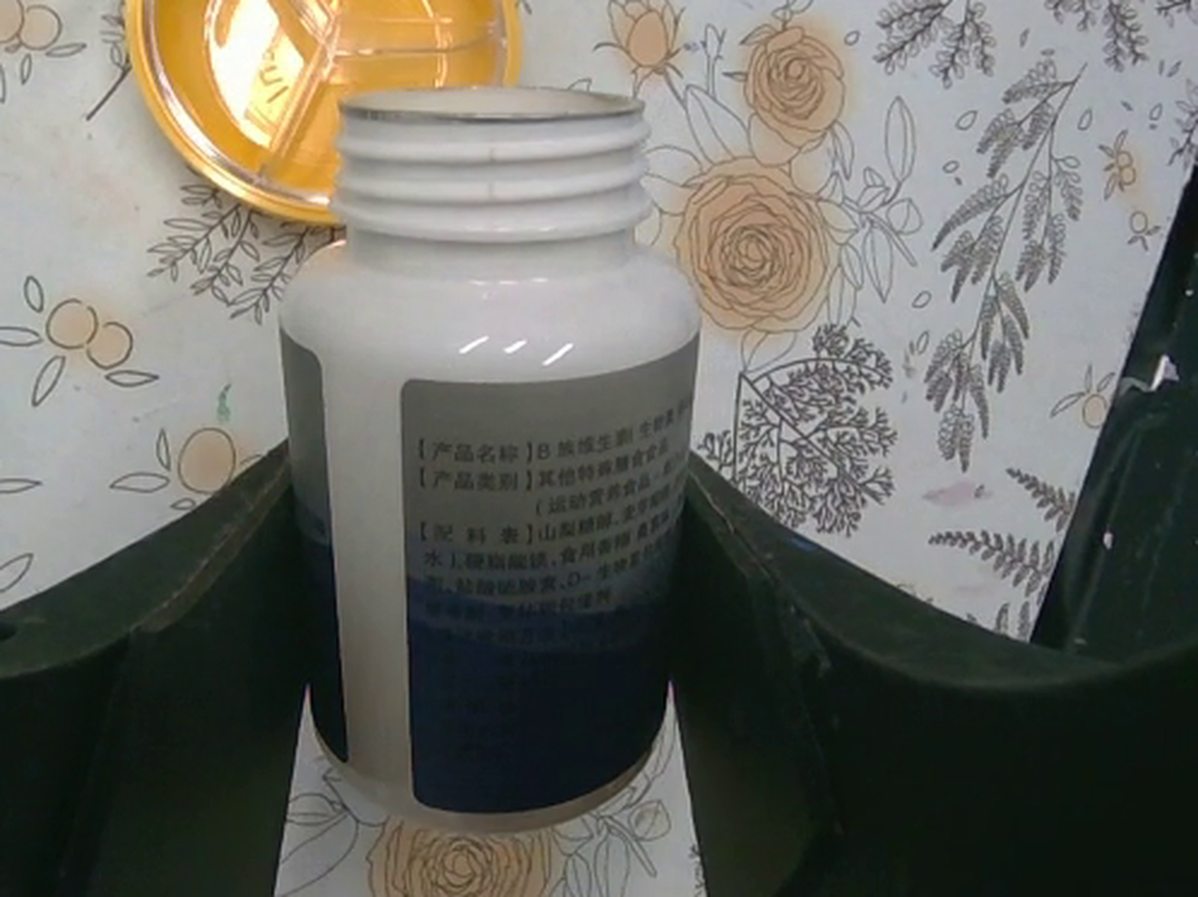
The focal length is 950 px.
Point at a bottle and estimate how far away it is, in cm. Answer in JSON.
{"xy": [489, 352], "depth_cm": 9.2}
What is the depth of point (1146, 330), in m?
0.250
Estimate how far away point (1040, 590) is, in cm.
23.2
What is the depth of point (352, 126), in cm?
9.7
